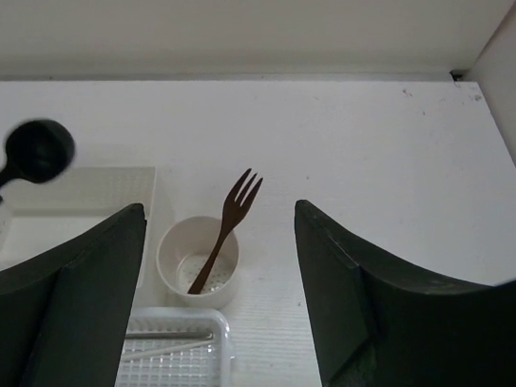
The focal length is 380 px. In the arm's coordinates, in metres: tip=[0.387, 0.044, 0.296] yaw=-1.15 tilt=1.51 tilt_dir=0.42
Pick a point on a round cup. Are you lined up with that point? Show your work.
Round cup: at (185, 248)
Spot straight below the gripper: (239, 346)
Error right in the picture ≈ -0.055 m
Error up in the picture ≈ 0.090 m
Picture right, in the arm's axes = (cos(yaw), sin(yaw)) = (cos(-1.15), sin(-1.15)) = (0.408, -0.913)
Picture up, in the arm's axes = (-sin(yaw), cos(yaw)) = (0.913, 0.408)
Move = error right × picture right + error up × picture up = -0.055 × (0.408, -0.913) + 0.090 × (0.913, 0.408) = (0.060, 0.087) m
Target = tip + move = (0.387, 0.044) + (0.060, 0.087) = (0.447, 0.131) m
Length of the move = √(0.060² + 0.087²) = 0.106 m
Lined up (within 0.02 m)? 0.106 ≥ 0.02, so no
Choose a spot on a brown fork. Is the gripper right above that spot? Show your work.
Brown fork: at (236, 206)
Spot straight below the gripper: (239, 346)
Error right in the picture ≈ 0.002 m
Error up in the picture ≈ 0.092 m
Picture right, in the arm's axes = (cos(yaw), sin(yaw)) = (cos(-1.15), sin(-1.15)) = (0.408, -0.913)
Picture up, in the arm's axes = (-sin(yaw), cos(yaw)) = (0.913, 0.408)
Move = error right × picture right + error up × picture up = 0.002 × (0.408, -0.913) + 0.092 × (0.913, 0.408) = (0.085, 0.036) m
Target = tip + move = (0.387, 0.044) + (0.085, 0.036) = (0.472, 0.080) m
Length of the move = √(0.085² + 0.036²) = 0.092 m
Lined up (within 0.02 m)? 0.092 ≥ 0.02, so no
